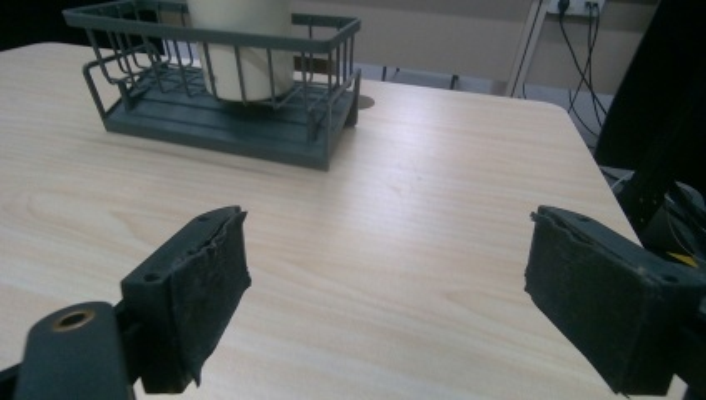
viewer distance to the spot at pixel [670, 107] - 1.14 m
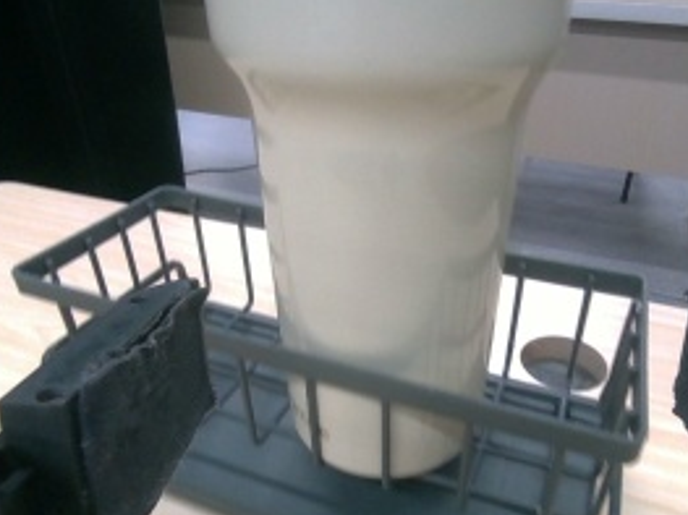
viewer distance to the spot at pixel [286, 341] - 0.20 m
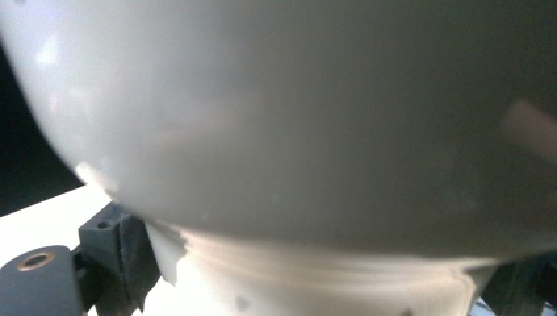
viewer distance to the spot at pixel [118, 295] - 0.07 m
